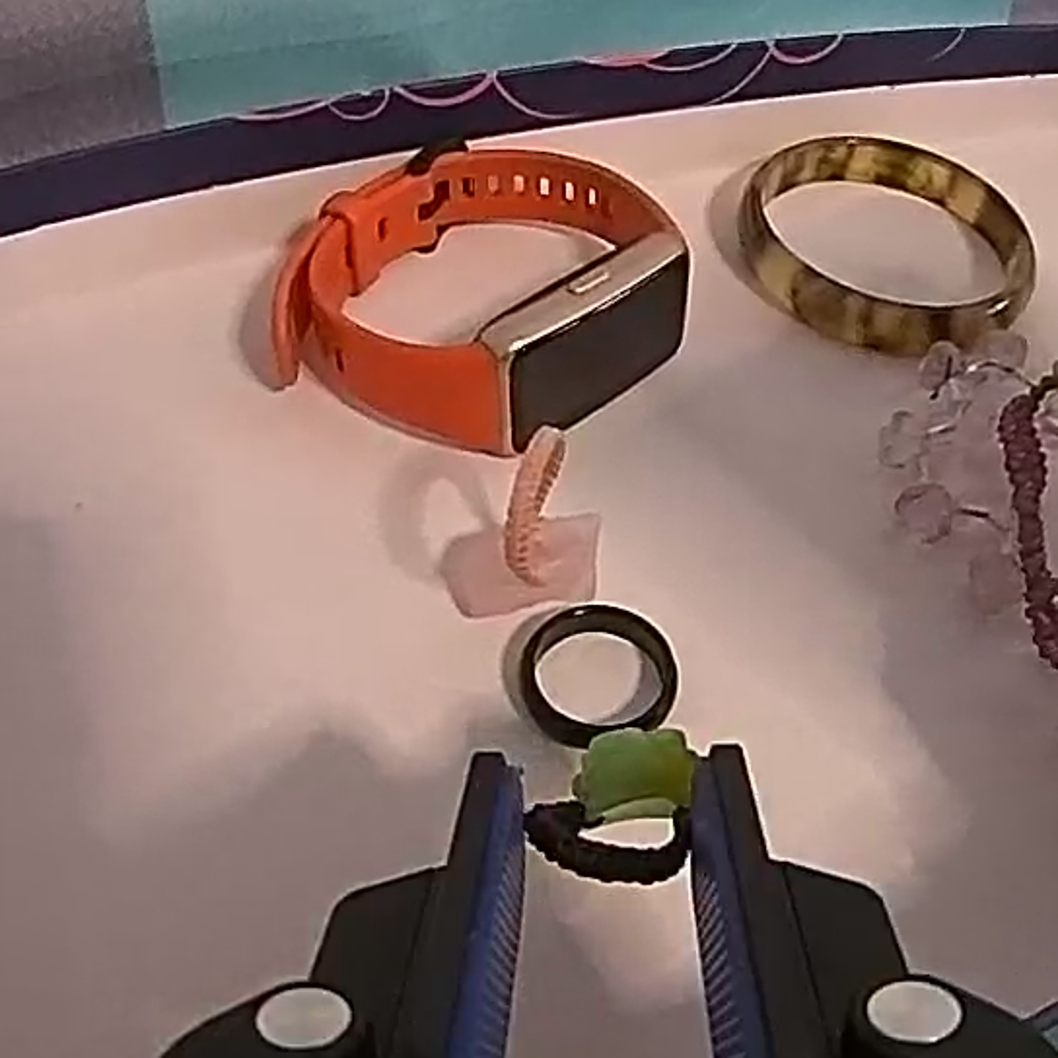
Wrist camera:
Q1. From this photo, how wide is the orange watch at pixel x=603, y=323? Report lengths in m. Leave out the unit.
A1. 0.067

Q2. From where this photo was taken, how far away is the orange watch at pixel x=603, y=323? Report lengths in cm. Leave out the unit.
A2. 18.9

